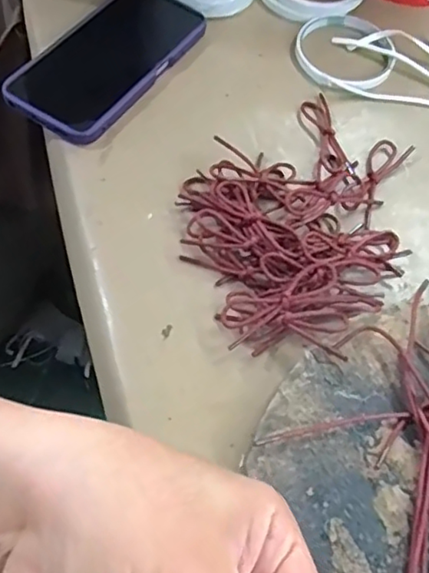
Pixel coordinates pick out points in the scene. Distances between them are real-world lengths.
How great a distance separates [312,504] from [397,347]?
10.2 centimetres

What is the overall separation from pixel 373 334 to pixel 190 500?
0.208 m

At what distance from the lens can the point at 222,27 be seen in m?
0.481

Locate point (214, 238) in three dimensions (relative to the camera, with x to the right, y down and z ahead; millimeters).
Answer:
(0, -31, 387)

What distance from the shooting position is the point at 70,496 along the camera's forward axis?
6.49 inches

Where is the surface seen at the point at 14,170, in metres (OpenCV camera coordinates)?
(-0.225, -0.132, 0.680)

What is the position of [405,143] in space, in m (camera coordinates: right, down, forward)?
(0.142, -0.106, 0.438)

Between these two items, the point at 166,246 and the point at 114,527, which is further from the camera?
the point at 166,246

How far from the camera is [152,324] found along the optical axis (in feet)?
1.187

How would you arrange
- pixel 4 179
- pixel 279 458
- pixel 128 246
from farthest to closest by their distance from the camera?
pixel 4 179, pixel 128 246, pixel 279 458

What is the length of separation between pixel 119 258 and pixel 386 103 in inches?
9.56

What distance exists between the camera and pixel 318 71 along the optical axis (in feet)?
1.523

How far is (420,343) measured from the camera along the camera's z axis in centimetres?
35.0

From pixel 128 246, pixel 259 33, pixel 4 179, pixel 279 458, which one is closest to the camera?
pixel 279 458

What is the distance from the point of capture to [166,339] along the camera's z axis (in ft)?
1.176

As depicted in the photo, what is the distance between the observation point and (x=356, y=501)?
309mm

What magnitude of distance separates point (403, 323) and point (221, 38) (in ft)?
0.900

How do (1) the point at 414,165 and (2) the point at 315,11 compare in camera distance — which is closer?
(1) the point at 414,165

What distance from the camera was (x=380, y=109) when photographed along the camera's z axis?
0.454 metres

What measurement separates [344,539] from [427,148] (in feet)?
0.916

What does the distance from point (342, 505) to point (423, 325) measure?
0.116 meters

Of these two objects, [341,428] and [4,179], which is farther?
[4,179]

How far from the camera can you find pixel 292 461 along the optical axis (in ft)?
1.039
